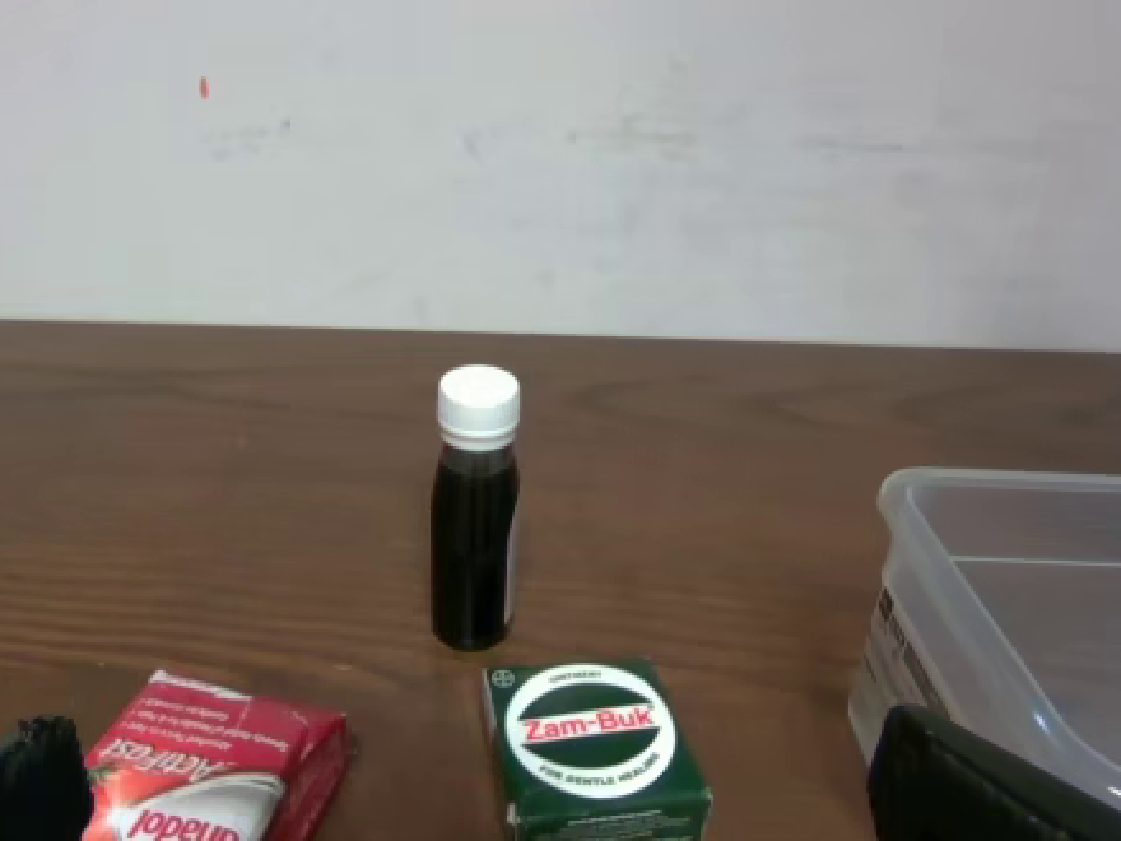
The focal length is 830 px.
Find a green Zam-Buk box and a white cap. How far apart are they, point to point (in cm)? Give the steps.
Green Zam-Buk box: pixel (610, 793), depth ≈ 25.7 cm
White cap: pixel (480, 393), depth ≈ 29.1 cm
Gap across the image ≈ 13.3 cm
Depth gap = 29.1 - 25.7 = 3.4 cm
Distance = sqrt(gap across the image^2 + depth gap^2) = sqrt(13.3^2 + 3.4^2) = 13.7 cm
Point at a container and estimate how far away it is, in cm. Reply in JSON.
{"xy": [1073, 612], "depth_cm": 29.7}
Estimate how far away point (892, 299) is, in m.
0.584
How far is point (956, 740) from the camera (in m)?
0.081
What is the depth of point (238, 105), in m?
0.549
